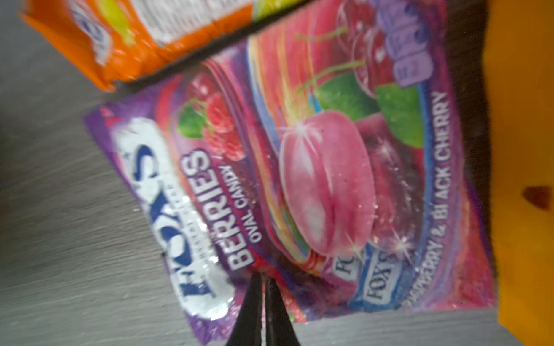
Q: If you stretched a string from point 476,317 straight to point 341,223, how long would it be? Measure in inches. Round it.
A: approx. 4 in
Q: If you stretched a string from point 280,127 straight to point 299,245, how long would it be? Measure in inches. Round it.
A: approx. 2 in
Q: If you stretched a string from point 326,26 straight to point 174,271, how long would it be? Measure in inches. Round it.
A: approx. 5 in
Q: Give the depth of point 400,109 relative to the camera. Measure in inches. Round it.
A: approx. 3 in
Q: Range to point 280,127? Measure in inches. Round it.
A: approx. 3 in
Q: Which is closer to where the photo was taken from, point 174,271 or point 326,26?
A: point 326,26
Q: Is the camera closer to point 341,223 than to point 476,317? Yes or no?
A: yes
